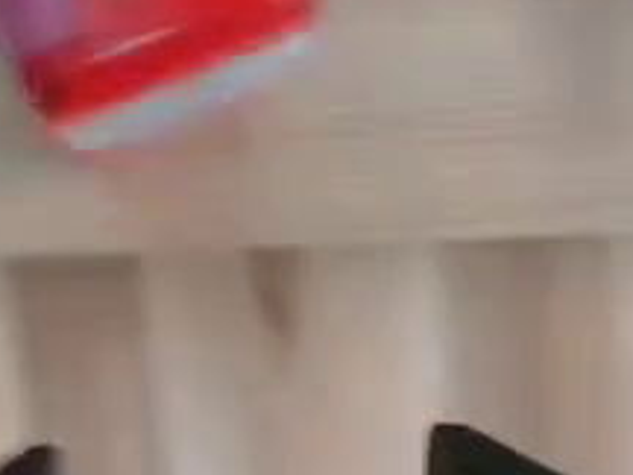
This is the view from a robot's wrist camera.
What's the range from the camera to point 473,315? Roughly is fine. Looks like 31 cm.
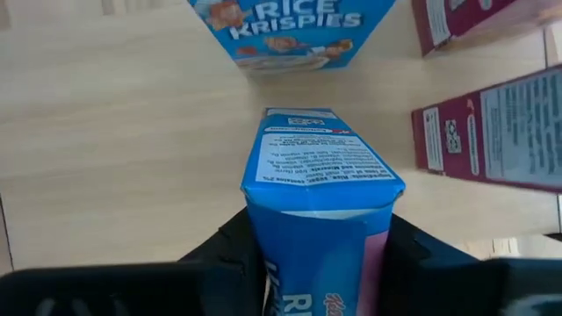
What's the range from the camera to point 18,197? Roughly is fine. Looks like 21 cm.
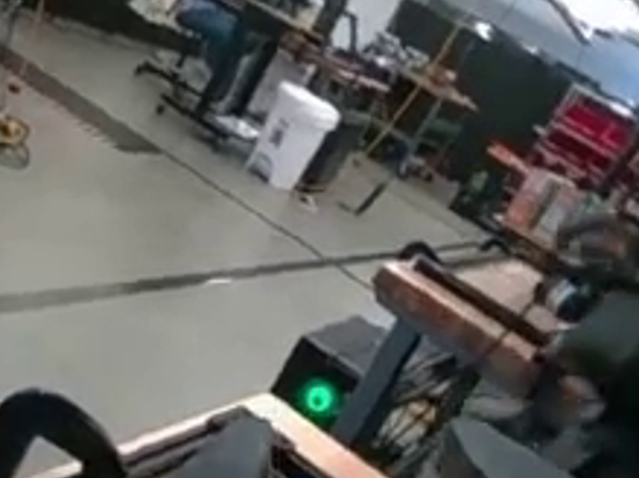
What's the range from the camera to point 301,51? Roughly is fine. Looks like 560 cm.
